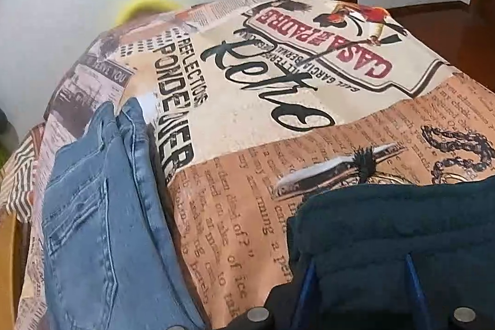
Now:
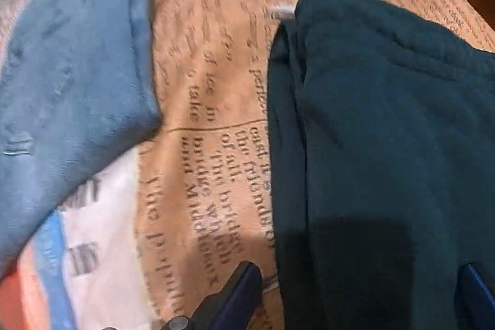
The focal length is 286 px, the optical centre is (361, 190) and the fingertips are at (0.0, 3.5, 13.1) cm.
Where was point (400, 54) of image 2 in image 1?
[405, 247]
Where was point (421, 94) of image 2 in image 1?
[433, 281]
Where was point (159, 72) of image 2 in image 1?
[193, 275]
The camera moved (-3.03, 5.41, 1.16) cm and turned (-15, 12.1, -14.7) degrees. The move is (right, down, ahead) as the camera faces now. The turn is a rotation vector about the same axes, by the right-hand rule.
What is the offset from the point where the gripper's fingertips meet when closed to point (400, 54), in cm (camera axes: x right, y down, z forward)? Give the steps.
In image 1: (405, 247)
Lens distortion: too large to triangulate
Estimated depth: about 13.0 cm
Right of the camera: about 1.9 cm
Down from the camera: about -6.7 cm
From the fingertips = (right, down, depth) - fingertips = (1.9, -6.7, 13.0) - (0.0, 3.5, 13.1) = (1.9, -10.2, -0.1) cm
Between the fingers? no
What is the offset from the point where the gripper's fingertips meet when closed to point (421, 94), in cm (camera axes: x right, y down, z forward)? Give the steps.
In image 1: (433, 281)
Lens distortion: too large to triangulate
Estimated depth: about 13.3 cm
Right of the camera: about 3.0 cm
Down from the camera: about -4.7 cm
From the fingertips = (right, down, depth) - fingertips = (3.0, -4.7, 13.3) - (0.0, 3.5, 13.1) = (3.0, -8.2, 0.2) cm
Between the fingers? no
